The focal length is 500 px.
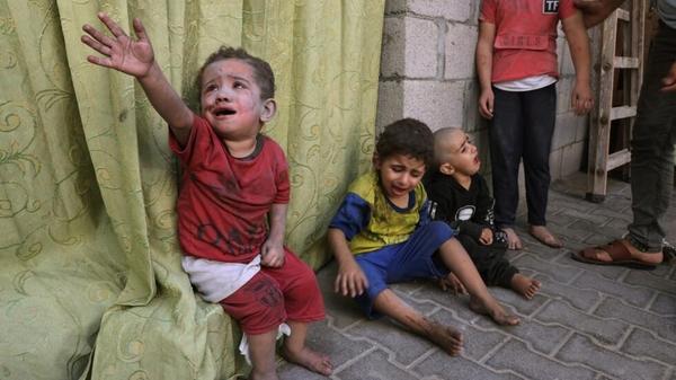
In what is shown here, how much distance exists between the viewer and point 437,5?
279cm

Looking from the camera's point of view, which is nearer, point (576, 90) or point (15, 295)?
point (15, 295)

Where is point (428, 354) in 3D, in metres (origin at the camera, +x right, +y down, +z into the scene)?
(0.36, 0.66, 1.98)

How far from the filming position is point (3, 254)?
158 cm

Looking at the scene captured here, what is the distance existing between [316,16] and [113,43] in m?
1.09

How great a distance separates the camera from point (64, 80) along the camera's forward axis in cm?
156

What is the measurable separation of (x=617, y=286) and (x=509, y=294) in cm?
63

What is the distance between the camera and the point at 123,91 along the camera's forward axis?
153 centimetres

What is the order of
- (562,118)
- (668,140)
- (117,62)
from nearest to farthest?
(117,62), (668,140), (562,118)

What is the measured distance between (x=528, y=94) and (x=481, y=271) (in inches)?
49.2

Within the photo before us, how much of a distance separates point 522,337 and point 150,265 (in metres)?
1.53

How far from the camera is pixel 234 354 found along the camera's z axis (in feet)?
5.94

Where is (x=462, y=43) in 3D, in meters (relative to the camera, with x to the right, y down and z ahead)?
(0.76, -0.90, 3.05)

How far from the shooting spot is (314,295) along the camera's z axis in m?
1.88

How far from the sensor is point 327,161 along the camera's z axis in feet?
7.91

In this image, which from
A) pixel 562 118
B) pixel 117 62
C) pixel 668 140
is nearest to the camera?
pixel 117 62

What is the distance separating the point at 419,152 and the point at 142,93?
1.16 m

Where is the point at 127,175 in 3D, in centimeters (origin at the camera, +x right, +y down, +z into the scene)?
(-67, -5, 159)

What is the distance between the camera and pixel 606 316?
2.33m

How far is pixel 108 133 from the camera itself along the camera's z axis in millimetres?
1586

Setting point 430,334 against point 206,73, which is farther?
point 430,334

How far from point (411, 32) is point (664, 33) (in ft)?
4.25

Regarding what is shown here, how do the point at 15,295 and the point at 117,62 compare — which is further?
the point at 15,295
